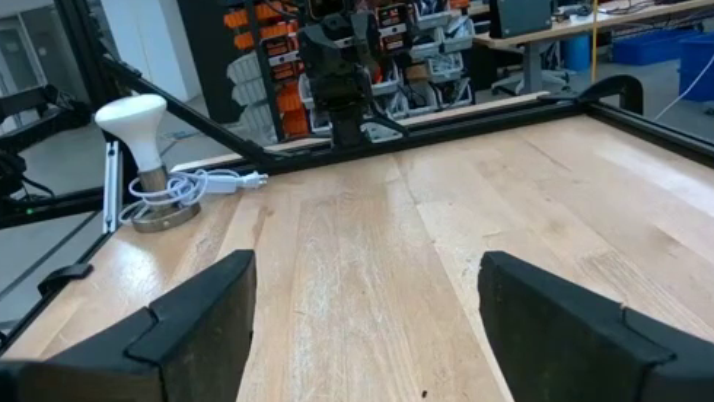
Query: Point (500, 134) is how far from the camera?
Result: 736 millimeters
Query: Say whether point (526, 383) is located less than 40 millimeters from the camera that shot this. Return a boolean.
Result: False
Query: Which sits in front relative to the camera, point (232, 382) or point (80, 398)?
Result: Point (80, 398)
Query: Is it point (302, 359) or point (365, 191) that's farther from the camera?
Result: Point (365, 191)
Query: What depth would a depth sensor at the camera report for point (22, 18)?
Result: 4202 millimeters
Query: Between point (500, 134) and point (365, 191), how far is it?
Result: 253 millimeters
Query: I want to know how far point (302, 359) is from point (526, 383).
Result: 282 millimeters
